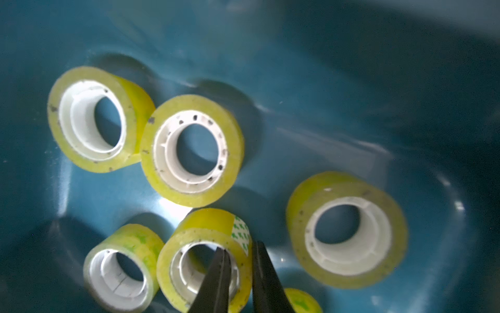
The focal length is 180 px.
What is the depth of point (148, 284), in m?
0.098
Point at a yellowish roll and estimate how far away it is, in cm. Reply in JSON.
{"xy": [86, 84], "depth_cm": 8.4}
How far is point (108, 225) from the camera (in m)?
0.112
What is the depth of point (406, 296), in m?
0.097
